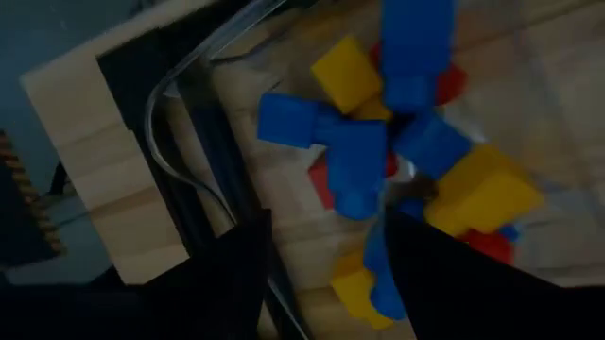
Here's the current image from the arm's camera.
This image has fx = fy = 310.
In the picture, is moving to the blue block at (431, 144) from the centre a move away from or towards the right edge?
Towards

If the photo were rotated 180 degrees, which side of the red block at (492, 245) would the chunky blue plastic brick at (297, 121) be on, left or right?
Right

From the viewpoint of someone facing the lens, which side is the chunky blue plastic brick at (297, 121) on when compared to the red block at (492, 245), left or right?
Right

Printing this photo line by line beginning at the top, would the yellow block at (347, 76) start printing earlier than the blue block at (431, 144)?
Yes

